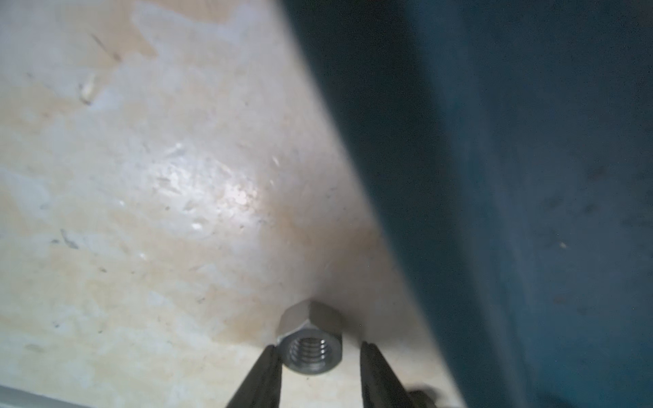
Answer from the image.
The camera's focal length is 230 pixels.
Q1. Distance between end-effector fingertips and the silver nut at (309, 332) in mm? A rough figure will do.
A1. Distance is 19 millimetres.

